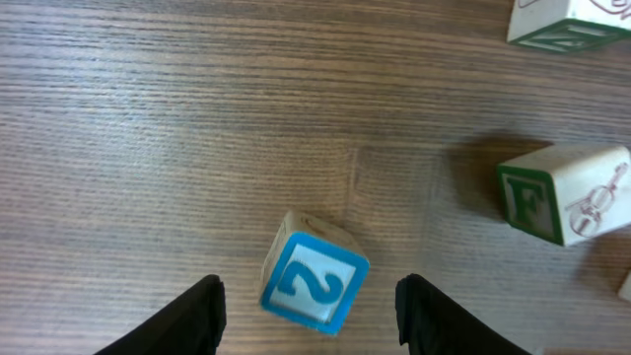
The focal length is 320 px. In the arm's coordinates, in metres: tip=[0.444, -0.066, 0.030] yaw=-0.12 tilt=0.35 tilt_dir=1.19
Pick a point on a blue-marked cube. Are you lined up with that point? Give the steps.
Blue-marked cube: pixel (316, 265)
Where the gripper would land: (310, 277)
Gap right in the picture ≈ 0.002 m
Gap up in the picture ≈ 0.004 m
Picture right, in the arm's axes = (cos(yaw), sin(yaw)) = (cos(-0.12), sin(-0.12)) = (0.993, -0.120)
Picture up, in the arm's axes = (-sin(yaw), cos(yaw)) = (0.120, 0.993)
Move = gap right × picture right + gap up × picture up = 0.002 × (0.993, -0.120) + 0.004 × (0.120, 0.993) = (0.002, 0.004) m
Target = tip + move = (0.444, -0.066) + (0.002, 0.004) = (0.446, -0.062) m
Distance to move = √(0.002² + 0.004²) = 0.004 m
Lined up (within 0.02 m)? 0.004 < 0.02, so yes
